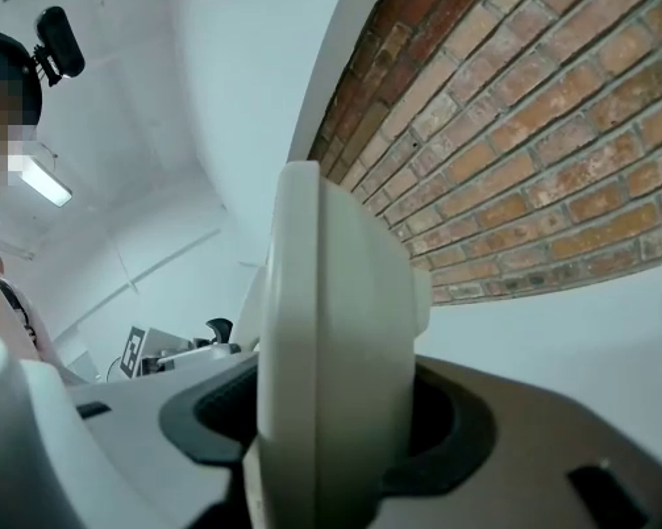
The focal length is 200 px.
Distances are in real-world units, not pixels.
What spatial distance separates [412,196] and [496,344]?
0.40m

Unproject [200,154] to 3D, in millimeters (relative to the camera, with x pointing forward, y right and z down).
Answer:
(1754, -1426, -1196)

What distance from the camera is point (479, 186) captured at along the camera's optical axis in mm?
333

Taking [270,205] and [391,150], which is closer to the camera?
[391,150]

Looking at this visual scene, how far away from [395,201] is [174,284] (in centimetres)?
230.3

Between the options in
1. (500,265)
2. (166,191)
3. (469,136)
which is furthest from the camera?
(166,191)

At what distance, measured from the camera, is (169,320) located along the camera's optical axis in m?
1.71

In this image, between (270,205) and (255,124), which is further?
(270,205)

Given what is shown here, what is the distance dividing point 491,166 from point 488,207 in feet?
0.28

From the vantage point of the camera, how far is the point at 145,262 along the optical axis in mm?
1729

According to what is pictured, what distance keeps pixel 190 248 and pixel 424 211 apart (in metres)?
2.35

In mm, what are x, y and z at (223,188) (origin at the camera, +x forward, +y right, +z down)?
(1666, -1025, -714)

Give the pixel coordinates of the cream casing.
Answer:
(332, 341)

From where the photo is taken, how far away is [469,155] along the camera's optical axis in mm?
316

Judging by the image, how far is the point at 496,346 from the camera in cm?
34.6

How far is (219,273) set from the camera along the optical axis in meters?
2.01

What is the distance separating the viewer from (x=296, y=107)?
0.40 m

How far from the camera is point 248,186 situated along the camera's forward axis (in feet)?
3.33
